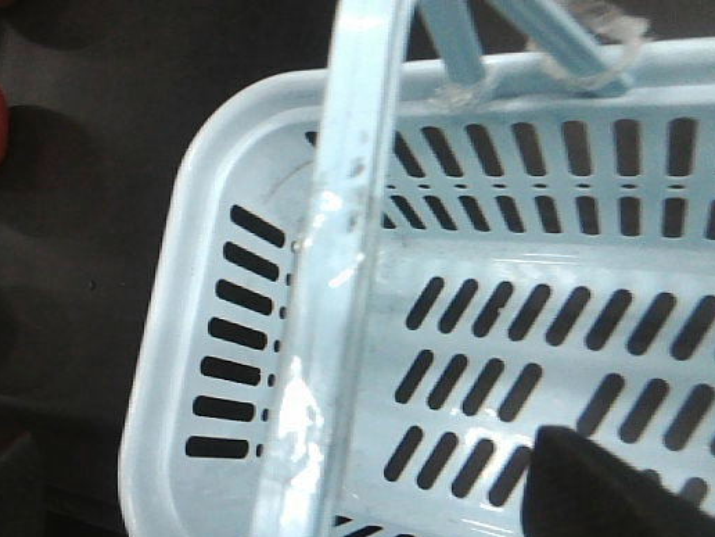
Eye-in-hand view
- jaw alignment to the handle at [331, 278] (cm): right 0.8; up 3.1
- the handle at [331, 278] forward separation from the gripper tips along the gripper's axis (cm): 1.5
